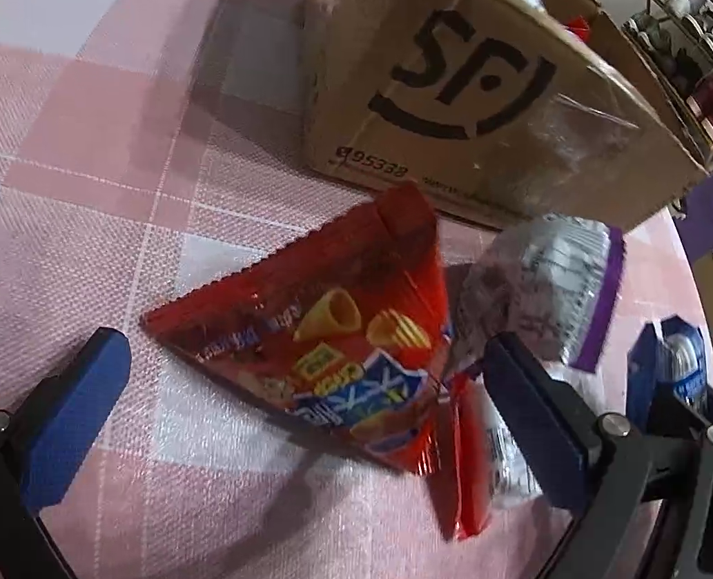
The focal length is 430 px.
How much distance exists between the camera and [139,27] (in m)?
0.182

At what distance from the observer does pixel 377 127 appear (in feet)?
0.552

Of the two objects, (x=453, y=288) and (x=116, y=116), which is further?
(x=453, y=288)

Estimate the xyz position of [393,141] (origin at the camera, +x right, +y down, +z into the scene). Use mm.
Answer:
(17, -63, 175)

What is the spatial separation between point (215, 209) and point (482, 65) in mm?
121

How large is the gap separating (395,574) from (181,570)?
79mm

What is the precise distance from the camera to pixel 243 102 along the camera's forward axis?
0.196 metres

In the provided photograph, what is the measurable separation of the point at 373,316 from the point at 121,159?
127mm

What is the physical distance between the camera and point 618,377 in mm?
250

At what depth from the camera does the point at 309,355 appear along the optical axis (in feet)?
0.385

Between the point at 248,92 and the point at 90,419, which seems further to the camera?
the point at 248,92

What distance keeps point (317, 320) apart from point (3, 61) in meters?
0.204

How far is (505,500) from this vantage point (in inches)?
6.40

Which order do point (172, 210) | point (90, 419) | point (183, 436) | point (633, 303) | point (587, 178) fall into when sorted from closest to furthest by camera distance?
point (90, 419) → point (183, 436) → point (172, 210) → point (587, 178) → point (633, 303)

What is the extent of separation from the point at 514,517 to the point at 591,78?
19.6 centimetres

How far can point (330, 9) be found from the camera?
18.2 cm

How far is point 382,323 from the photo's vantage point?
0.358 ft

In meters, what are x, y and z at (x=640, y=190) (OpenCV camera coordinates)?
(0.168, -0.049, 0.204)

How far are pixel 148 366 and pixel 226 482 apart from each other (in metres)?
0.048

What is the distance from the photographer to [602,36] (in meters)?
0.268

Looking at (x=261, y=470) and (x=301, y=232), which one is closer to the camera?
(x=261, y=470)

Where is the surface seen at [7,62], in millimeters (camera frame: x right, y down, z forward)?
(-175, -106, 136)

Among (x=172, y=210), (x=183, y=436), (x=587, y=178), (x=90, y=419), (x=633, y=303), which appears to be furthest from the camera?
(x=633, y=303)
